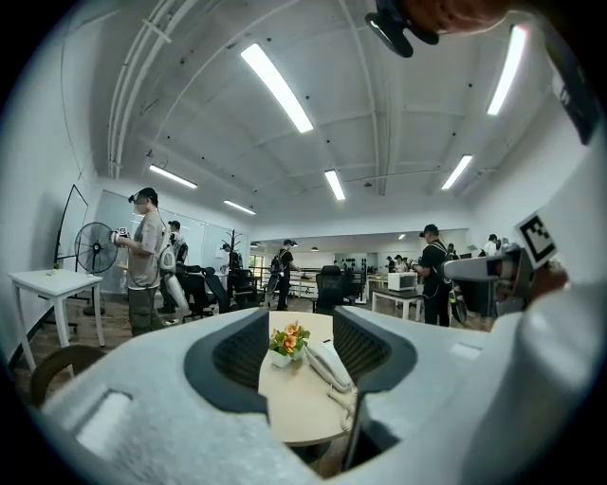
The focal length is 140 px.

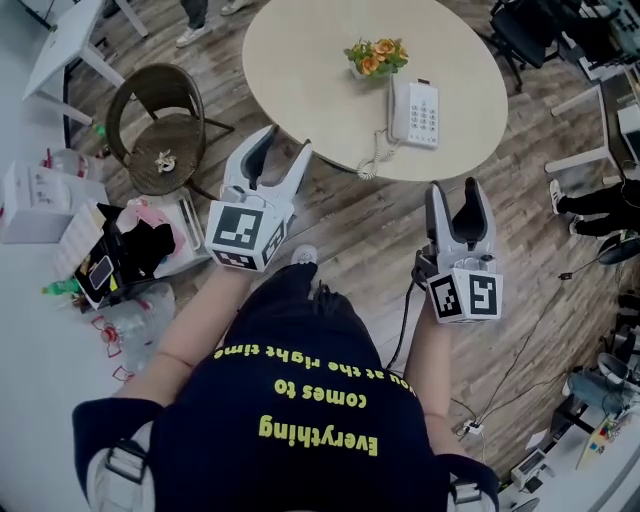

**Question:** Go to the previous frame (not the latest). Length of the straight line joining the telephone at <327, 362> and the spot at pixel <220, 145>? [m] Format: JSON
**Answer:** {"result_m": 4.02}

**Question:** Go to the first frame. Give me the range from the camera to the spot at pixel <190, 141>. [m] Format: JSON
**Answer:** {"result_m": 2.41}

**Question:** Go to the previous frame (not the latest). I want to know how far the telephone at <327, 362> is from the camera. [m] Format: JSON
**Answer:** {"result_m": 0.39}

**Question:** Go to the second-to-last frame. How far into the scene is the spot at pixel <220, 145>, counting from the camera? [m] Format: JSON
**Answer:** {"result_m": 2.69}

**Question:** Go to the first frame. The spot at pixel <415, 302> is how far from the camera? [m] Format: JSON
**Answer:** {"result_m": 3.09}

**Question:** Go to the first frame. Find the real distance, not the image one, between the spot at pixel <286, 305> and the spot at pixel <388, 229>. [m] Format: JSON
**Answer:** {"result_m": 3.62}

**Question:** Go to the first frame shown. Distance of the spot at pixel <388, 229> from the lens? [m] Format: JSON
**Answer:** {"result_m": 3.93}

